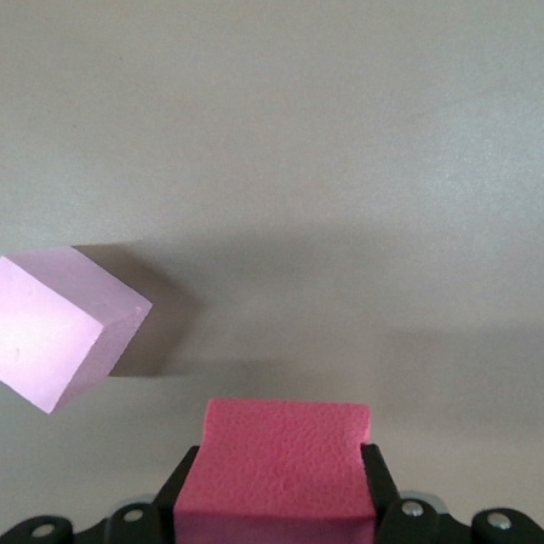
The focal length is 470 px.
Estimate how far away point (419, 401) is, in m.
0.283
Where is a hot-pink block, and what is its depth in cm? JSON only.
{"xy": [280, 468], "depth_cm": 13.4}
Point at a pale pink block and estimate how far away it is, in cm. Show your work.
Pixel: (47, 327)
Endpoints: (7, 384), (91, 261)
Apparent size = √((91 - 7)² + (384 - 261)²) = 149 px
Physical size ≈ 8.1 cm
Depth = focal length × physical size / apparent size = 470 × 8.1 / 149 = 25.6 cm
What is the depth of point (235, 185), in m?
0.273
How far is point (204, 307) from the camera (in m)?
0.286
